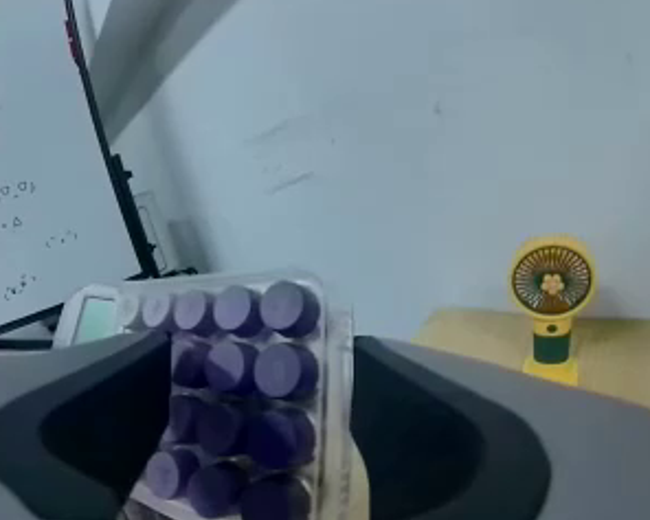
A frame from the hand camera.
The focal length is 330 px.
Tell me: the spot at column 148, row 132 or the spot at column 282, row 424, which is nearer the camera?
Answer: spot at column 282, row 424
What's the distance from my viewpoint to the spot at column 16, row 156, in mm? Number only.
Answer: 515
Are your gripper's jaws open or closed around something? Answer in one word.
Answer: Closed
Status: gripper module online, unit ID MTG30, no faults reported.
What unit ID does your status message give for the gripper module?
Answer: The gripper module's unit ID is MTG30.
The spot at column 135, row 349 — depth, in mm? Number only.
Answer: 79
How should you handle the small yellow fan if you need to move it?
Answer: Grip it gently by its handle and keep your fingers away from the round fan head.
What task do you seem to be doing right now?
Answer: Holding or moving a calculator
Tell me which of the calculator seen at column 93, row 319 and the spot at column 372, row 148 is more distant from the lens.
Answer: spot at column 372, row 148
